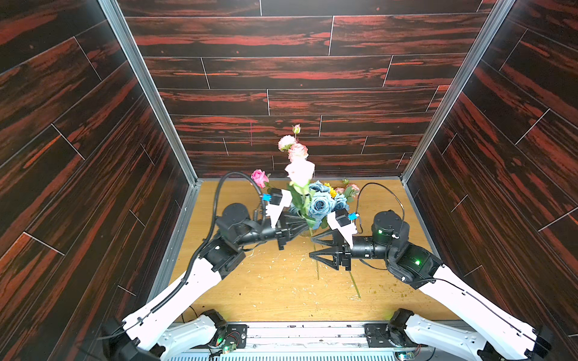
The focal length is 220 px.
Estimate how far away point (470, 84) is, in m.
0.82
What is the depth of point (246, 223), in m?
0.47
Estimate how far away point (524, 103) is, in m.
0.62
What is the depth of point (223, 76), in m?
0.83
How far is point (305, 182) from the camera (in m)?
0.48
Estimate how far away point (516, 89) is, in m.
0.64
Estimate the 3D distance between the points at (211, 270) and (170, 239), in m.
0.69
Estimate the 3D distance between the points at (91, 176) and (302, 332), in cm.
82.1
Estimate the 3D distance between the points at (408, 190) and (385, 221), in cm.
88.8
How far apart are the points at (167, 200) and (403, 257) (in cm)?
97.4
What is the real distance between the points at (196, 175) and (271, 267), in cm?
69.3
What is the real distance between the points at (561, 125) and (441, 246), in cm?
58.6
